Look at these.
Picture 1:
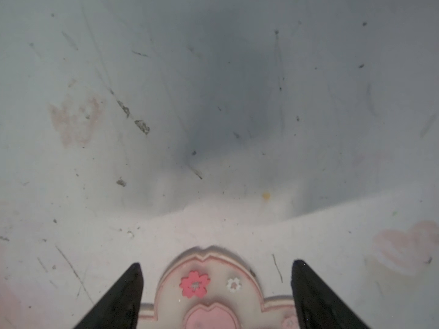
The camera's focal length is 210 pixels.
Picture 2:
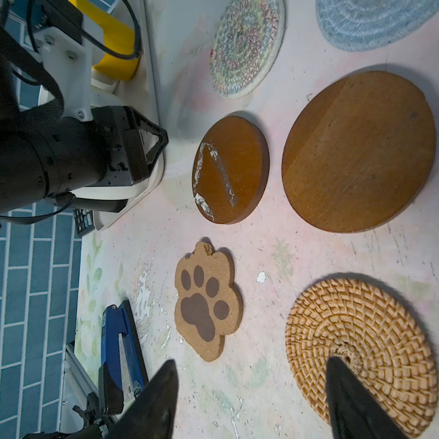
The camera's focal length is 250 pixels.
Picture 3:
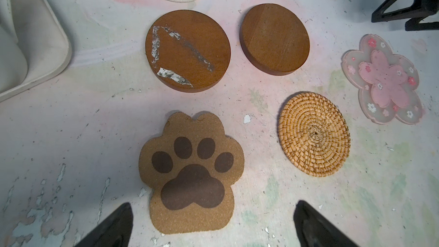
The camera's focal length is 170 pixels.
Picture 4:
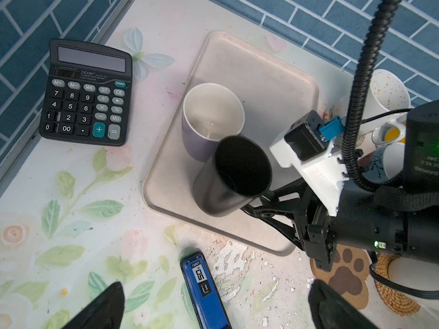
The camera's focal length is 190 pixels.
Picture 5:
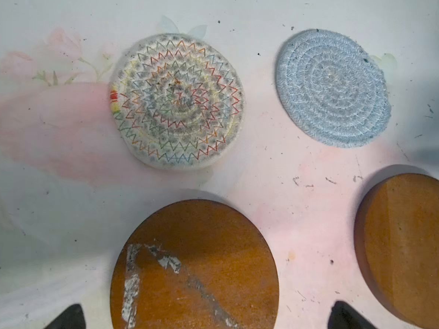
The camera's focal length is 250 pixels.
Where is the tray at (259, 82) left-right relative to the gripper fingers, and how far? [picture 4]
right: 100 millimeters
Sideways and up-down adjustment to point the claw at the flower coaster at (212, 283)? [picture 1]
left: 1 millimeter, down: 33 millimeters
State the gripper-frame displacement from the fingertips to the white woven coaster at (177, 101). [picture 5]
left: 21 millimeters, up: 42 millimeters, forward: 135 millimeters
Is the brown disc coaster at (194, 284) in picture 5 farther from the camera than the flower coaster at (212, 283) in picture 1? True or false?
true
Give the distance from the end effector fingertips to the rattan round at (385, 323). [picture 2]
119 millimeters
